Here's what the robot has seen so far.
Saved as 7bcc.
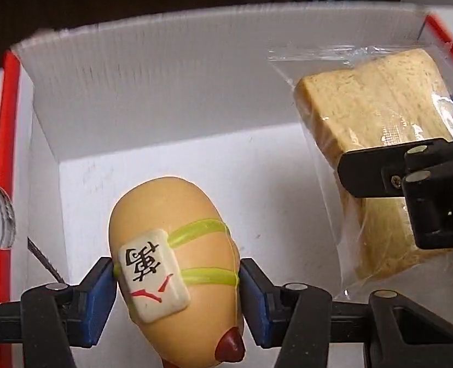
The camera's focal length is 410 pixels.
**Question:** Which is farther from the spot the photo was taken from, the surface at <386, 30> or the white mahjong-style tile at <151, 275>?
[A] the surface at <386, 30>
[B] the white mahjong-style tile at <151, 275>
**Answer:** A

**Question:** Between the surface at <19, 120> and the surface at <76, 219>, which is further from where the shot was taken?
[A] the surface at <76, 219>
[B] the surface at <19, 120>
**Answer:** A

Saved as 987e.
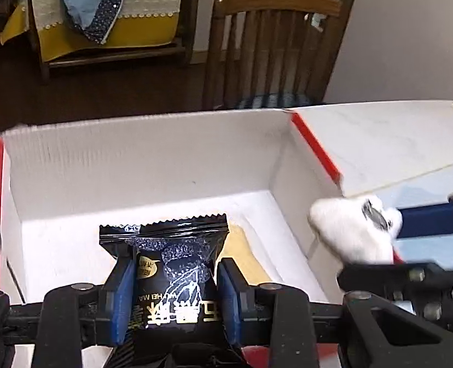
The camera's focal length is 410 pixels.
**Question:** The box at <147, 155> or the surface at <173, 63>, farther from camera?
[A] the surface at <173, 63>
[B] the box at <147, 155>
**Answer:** A

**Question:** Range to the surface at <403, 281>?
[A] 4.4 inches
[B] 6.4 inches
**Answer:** B

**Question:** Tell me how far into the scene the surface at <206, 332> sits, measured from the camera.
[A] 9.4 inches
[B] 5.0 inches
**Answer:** B

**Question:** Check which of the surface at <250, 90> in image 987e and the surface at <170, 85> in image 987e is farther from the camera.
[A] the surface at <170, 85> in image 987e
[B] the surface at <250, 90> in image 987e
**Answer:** A

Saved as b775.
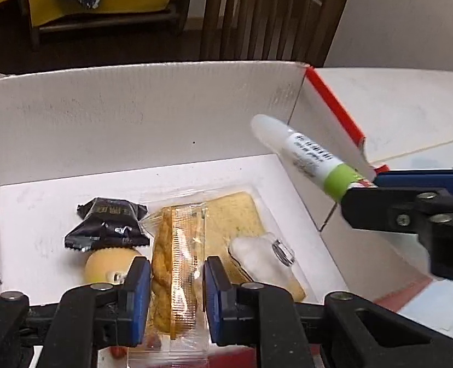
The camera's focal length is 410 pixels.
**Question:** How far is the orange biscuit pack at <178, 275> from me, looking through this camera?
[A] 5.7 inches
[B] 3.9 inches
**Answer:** A

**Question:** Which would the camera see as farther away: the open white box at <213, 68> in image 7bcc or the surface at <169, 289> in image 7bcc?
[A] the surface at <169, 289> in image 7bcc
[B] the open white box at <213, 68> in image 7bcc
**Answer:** B

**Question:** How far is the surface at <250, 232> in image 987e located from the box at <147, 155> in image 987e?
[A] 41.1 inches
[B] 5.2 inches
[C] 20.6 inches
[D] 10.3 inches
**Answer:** B

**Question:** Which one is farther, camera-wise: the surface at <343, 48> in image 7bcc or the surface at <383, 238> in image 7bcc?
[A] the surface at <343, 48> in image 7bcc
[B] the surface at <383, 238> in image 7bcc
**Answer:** A

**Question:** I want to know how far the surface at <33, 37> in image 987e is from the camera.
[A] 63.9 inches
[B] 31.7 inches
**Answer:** A

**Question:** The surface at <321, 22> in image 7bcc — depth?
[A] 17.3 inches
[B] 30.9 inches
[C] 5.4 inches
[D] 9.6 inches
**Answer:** D

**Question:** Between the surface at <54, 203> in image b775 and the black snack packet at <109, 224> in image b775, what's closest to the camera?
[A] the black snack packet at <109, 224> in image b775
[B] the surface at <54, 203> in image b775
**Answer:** A

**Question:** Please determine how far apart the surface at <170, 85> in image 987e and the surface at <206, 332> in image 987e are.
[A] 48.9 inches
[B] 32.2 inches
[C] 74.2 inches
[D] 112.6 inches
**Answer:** C

